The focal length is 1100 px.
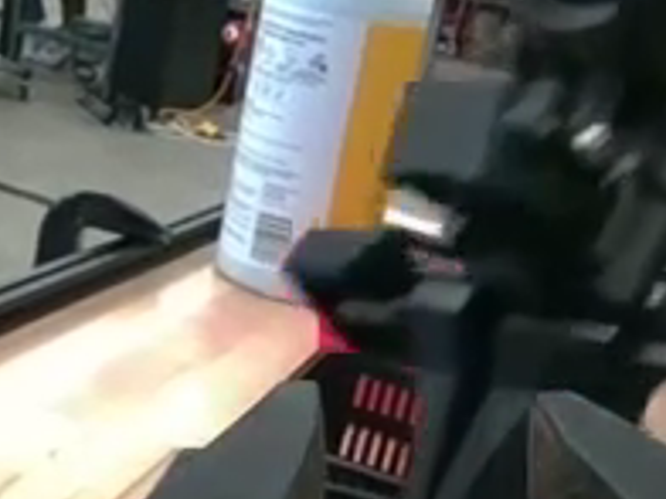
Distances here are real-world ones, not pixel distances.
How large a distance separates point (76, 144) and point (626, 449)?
128.96 inches

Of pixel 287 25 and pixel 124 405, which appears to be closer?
pixel 124 405

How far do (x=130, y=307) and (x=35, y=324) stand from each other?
5.6 cm

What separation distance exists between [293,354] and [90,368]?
0.358 feet

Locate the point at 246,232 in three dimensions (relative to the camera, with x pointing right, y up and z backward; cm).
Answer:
(-5.3, 1.0, -67.1)

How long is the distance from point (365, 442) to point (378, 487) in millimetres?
62

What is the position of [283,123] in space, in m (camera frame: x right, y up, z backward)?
(-0.029, 0.074, -0.651)

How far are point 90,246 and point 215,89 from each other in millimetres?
3278

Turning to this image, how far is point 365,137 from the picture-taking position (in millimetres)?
650

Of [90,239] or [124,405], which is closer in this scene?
[124,405]

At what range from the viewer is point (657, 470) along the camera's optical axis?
8.5cm

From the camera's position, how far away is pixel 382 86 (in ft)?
2.111

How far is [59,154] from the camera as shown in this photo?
312.6 centimetres

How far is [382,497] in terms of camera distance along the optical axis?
38.1 centimetres

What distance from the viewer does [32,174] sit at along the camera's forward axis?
294.9 cm

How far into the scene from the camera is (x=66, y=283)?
588 millimetres

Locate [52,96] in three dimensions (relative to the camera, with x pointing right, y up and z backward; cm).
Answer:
(-93.3, 50.8, -365.1)

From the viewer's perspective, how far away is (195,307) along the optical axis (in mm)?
607

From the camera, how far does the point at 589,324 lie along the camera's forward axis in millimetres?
302

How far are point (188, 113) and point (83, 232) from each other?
10.380 feet
